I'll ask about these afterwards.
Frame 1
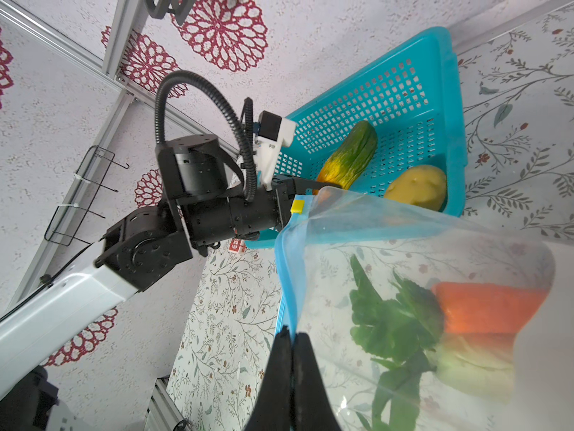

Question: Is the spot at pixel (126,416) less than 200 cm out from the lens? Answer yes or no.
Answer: Yes.

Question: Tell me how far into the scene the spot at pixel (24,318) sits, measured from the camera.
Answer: About 23.7 cm.

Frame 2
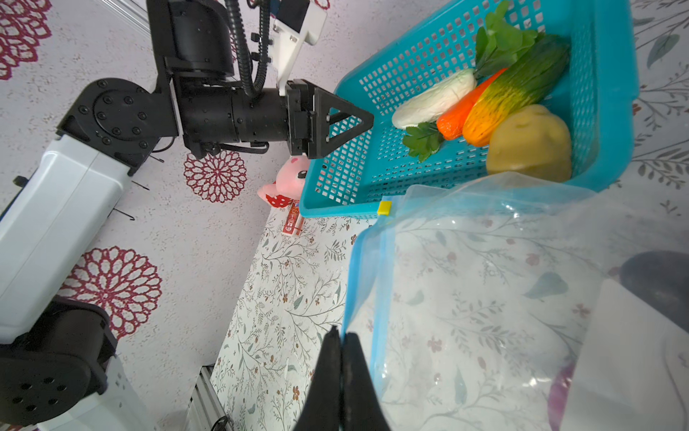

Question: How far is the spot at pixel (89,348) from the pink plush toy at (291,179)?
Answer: About 36.4 cm.

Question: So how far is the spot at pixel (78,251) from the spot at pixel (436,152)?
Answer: About 42.2 cm.

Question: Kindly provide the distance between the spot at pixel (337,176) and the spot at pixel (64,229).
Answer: About 32.7 cm.

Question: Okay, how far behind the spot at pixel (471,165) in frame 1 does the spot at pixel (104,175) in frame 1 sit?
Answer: About 36.0 cm.

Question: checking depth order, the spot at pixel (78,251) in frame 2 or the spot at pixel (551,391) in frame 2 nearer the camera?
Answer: The spot at pixel (551,391) in frame 2.

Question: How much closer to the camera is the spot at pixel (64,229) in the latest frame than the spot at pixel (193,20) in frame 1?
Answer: 28.8 cm.

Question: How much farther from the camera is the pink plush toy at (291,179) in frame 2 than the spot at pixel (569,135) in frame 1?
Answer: 26.7 cm.

